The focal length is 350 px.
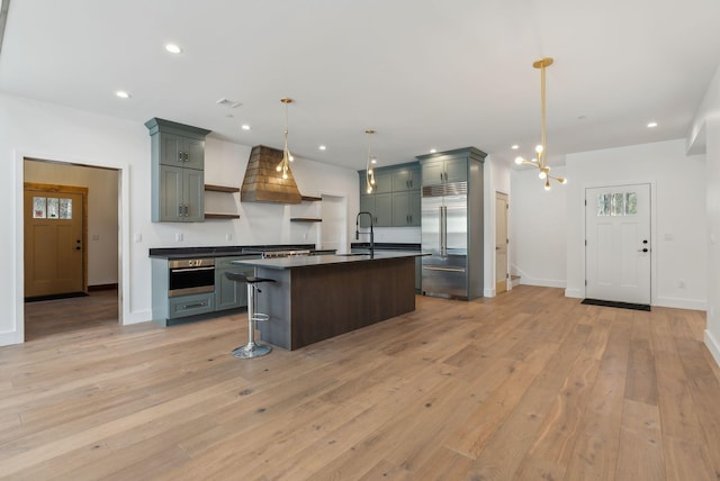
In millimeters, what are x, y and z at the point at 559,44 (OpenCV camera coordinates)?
(1609, -1582, 2828)

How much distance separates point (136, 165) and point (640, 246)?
794 centimetres

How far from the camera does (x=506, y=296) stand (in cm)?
672

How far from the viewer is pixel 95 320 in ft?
16.1

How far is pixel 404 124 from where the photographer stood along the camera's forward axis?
4.88 meters

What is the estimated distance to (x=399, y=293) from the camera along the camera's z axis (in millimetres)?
5152

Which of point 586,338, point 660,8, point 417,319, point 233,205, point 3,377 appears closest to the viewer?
point 660,8

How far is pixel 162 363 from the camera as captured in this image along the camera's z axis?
129 inches

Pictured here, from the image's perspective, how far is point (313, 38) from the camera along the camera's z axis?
108 inches

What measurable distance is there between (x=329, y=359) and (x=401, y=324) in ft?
5.03

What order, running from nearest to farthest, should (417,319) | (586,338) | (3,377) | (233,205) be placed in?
(3,377)
(586,338)
(417,319)
(233,205)

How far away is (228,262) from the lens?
512cm

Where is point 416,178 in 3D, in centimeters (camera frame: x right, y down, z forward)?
(120, -131, 739)

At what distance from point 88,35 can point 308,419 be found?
330 cm

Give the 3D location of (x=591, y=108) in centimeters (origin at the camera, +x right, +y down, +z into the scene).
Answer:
(278, -159, 422)

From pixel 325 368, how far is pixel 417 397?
0.93 meters

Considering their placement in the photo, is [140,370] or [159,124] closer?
[140,370]

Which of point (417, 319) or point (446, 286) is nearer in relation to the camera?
point (417, 319)

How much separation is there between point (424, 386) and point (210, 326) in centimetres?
306

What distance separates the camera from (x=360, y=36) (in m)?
2.71

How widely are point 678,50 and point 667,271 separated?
4.22 meters

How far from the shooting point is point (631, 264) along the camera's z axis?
600 cm

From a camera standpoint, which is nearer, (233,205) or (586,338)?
(586,338)
